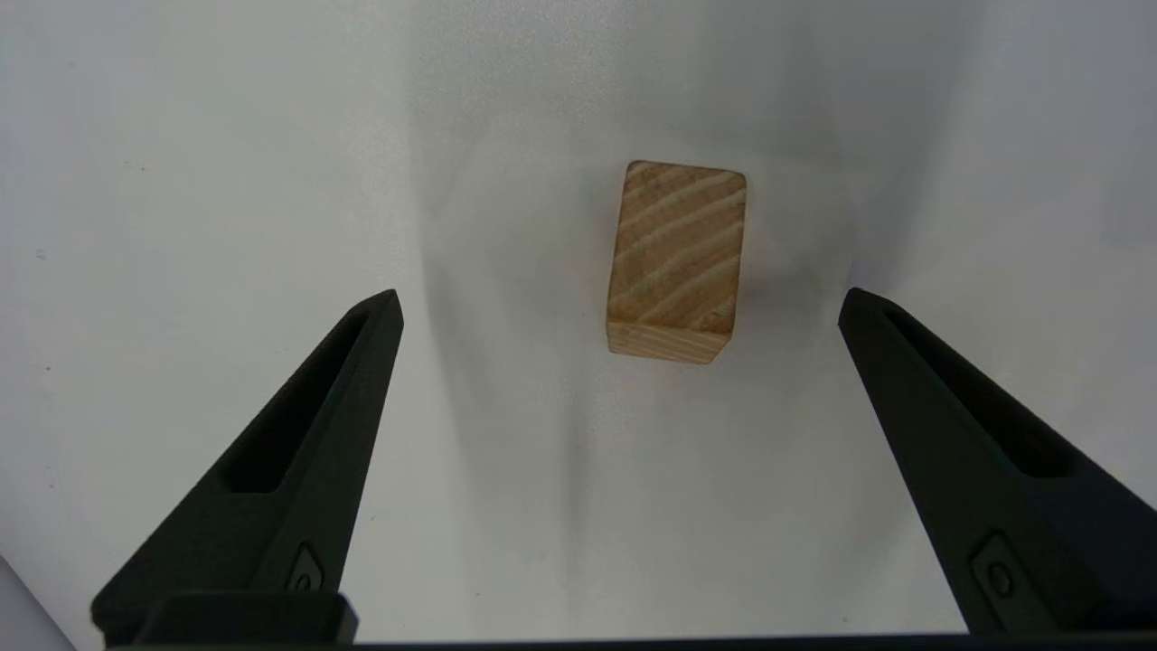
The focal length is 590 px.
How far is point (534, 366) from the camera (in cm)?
15.5
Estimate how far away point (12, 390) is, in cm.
20.0
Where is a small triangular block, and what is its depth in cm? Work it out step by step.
Pixel: (678, 262)
Edge pixels: (613, 255), (740, 270)
Apparent span = sqrt((740 - 613)^2 + (270 - 255)^2) = 128 px
Physical span ≈ 2.5 cm
Distance = focal length * physical span / apparent span = 590 * 2.5 / 128 = 11.5 cm
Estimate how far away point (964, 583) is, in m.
0.09
